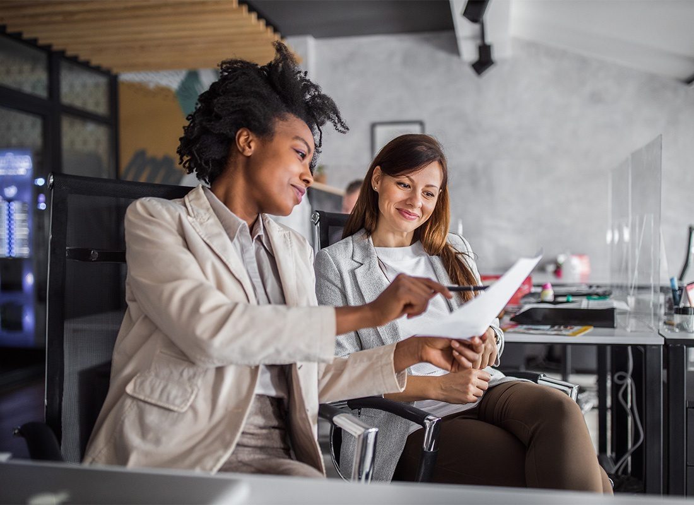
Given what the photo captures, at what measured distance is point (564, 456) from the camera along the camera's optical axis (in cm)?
141

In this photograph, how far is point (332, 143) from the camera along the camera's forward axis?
638 centimetres

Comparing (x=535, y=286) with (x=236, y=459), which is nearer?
(x=236, y=459)

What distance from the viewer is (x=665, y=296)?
8.68 feet

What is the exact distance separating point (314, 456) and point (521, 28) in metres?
5.28

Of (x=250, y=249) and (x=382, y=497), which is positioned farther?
(x=250, y=249)

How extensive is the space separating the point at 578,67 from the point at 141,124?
4.25 meters

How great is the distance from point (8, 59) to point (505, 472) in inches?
198

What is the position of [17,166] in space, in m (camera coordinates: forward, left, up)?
(5.23, 2.74, 0.72)

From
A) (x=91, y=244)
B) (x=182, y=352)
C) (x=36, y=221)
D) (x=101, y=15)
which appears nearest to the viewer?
(x=182, y=352)

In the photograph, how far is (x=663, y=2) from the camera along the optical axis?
4262mm

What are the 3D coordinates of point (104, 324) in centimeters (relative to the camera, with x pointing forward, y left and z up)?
(141, 54, -16)

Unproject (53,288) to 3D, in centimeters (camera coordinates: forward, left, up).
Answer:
(133, 62, -8)

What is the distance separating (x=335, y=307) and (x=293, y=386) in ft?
0.81

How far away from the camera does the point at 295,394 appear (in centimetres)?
125

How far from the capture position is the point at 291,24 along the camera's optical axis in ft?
19.5

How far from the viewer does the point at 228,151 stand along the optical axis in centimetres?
136

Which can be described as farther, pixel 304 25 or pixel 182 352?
pixel 304 25

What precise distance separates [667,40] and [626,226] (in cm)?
267

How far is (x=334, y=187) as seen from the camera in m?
6.12

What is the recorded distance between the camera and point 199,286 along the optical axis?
3.54ft

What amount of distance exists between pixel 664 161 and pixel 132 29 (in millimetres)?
4693

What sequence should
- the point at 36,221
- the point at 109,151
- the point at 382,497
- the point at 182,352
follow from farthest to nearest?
the point at 109,151 > the point at 36,221 > the point at 182,352 > the point at 382,497
